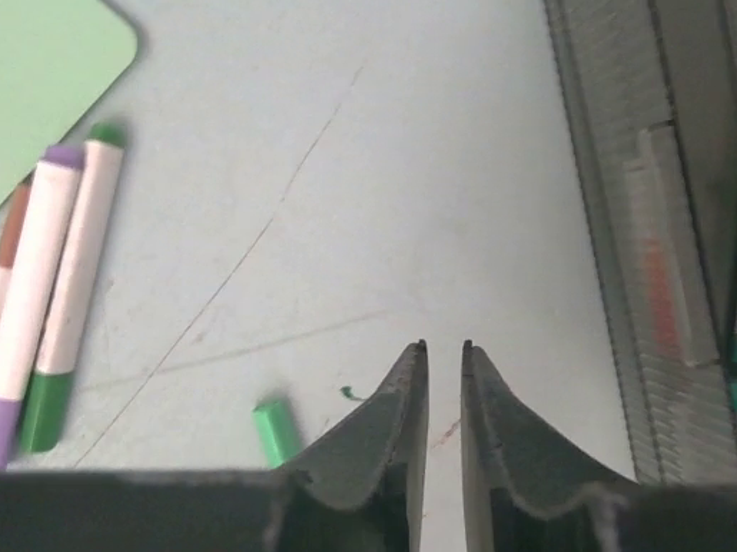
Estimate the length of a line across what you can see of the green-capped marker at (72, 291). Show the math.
Actual size ≈ 12.3 cm
Edge pixels: (35, 450), (112, 125)
Size in pixels = √((112 - 35)² + (450 - 125)²) = 334 px
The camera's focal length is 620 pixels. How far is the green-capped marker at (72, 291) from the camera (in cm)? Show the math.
Distance = focal length · actual size / size in pixels = 620 · 12.3 / 334 = 22.8 cm
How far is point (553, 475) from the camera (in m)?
0.075
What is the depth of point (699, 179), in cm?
19.1
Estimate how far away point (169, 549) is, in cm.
3.1
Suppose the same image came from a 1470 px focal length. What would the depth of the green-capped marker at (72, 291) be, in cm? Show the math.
Distance = focal length · actual size / size in pixels = 1470 · 12.3 / 334 = 54.1 cm
